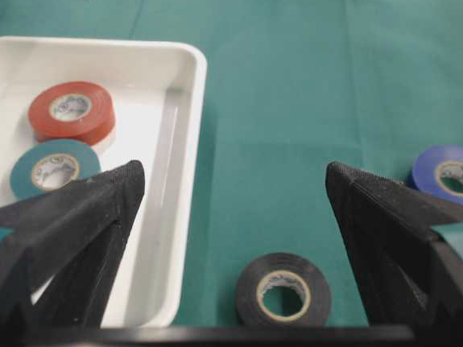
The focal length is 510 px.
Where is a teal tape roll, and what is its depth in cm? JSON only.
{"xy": [55, 163], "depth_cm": 43.6}
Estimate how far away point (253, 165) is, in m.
0.46
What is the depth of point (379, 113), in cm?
50.4
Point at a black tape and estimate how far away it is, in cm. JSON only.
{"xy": [280, 266], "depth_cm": 37.4}
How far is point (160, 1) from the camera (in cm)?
62.0
